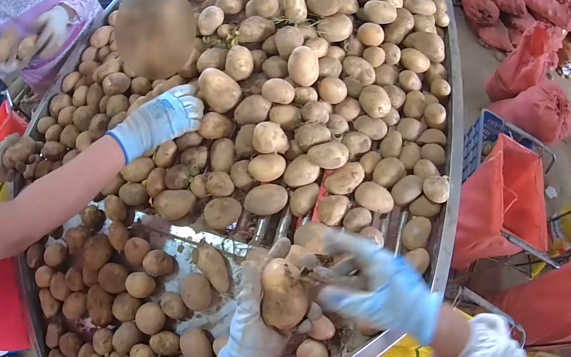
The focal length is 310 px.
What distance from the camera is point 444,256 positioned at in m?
0.433

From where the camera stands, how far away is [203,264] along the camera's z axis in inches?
17.93

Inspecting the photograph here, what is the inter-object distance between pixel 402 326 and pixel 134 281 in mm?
407

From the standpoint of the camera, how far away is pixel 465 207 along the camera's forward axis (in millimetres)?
748

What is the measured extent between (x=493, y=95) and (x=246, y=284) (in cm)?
191.5

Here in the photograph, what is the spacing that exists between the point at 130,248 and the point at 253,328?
0.294 metres

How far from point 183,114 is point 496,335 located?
0.524 m

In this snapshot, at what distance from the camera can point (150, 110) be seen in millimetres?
443

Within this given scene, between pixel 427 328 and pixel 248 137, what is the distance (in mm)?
399

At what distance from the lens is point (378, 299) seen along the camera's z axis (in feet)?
0.888

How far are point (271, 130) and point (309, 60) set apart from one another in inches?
5.42

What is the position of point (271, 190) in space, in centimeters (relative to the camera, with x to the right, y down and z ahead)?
(-2.3, 1.9, 49.5)

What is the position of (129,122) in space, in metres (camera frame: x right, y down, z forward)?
(-0.241, -0.096, 0.429)

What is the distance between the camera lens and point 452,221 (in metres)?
0.454

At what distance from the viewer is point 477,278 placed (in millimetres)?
1180

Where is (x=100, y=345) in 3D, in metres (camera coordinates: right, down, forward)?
(-0.323, 0.278, 0.397)

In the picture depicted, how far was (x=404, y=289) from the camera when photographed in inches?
10.64

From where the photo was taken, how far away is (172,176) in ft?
1.672
